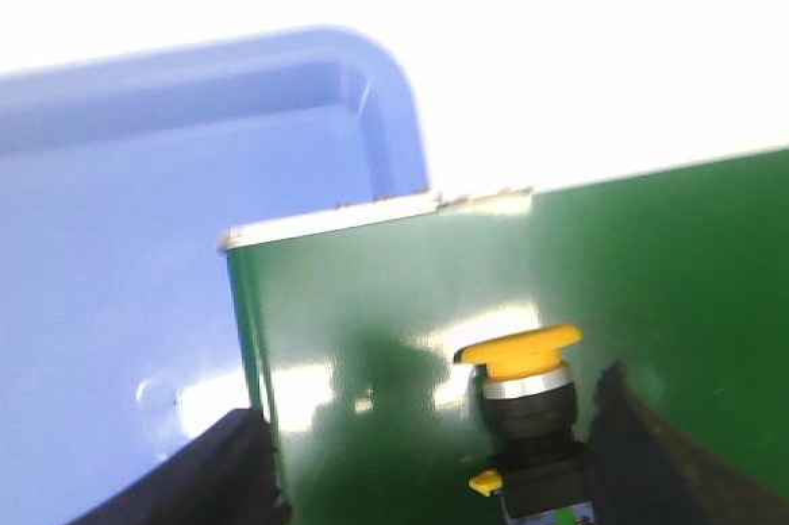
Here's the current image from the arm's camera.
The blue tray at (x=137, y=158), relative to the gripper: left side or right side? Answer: left
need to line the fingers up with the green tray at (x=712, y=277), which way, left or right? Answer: right
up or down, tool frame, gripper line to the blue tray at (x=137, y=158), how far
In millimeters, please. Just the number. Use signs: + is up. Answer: 26
